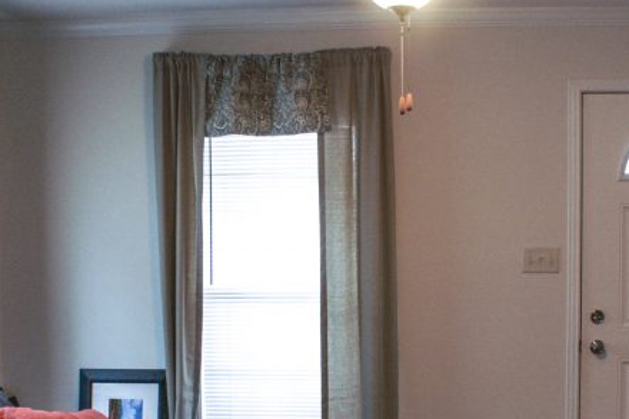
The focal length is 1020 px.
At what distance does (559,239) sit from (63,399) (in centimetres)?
246

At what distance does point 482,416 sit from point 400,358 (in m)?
0.46

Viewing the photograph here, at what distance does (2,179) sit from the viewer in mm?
4945

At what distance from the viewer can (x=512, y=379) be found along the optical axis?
15.2 ft

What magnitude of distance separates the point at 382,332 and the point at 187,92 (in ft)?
4.59

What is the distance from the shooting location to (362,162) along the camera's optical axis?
4591 mm

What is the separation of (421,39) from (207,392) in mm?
1915

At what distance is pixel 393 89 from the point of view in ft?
15.3

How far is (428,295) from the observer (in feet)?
15.2

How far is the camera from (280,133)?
4.66 m

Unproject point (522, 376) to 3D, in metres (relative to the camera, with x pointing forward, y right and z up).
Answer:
(4.62, 0.96, -0.77)

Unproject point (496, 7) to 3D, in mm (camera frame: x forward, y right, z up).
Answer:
(4563, 808, 887)

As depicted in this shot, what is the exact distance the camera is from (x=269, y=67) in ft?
15.4

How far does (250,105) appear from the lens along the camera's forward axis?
467 centimetres

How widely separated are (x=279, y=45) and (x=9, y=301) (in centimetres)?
178

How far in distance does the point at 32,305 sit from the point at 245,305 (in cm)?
104

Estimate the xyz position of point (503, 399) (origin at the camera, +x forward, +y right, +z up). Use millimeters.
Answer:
(4623, 874, -876)

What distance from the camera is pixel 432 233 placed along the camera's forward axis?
4.66 m
